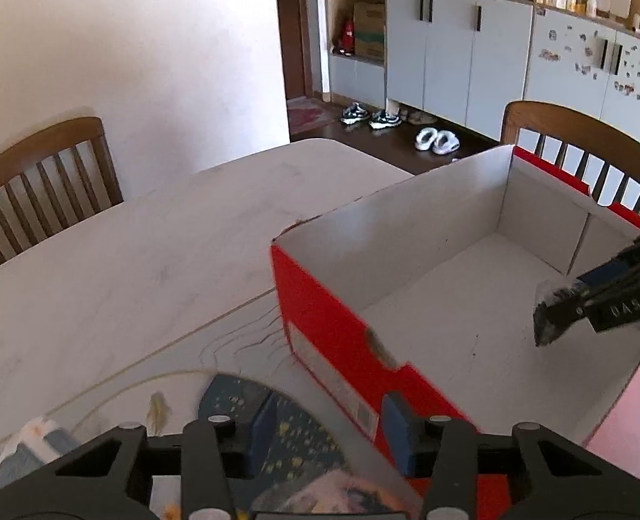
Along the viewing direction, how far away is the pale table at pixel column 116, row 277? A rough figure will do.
414 mm.
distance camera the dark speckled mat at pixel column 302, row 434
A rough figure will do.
268 mm.
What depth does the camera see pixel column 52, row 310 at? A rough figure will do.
379 mm.
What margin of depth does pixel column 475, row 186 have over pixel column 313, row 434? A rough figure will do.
99 mm.
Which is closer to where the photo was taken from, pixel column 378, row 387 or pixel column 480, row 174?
Pixel column 378, row 387.
